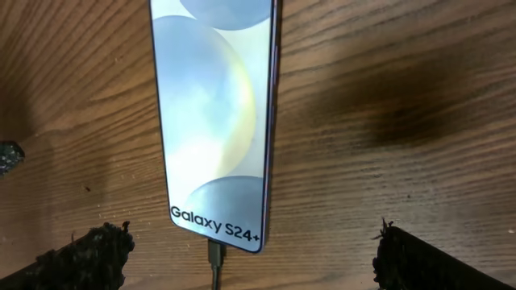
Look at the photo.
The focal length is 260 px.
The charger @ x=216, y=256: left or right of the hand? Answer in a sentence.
With respect to the fingers, the charger @ x=216, y=256 is located on the left.
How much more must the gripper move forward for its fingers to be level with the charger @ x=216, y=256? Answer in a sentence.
For the fingertips to be even with the charger @ x=216, y=256, the arm must advance 6.8 centimeters.
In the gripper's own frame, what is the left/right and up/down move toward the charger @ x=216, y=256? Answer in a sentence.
The in-plane displacement from the gripper axis to the charger @ x=216, y=256 amounts to 2.9 centimeters left and 8.4 centimeters down.
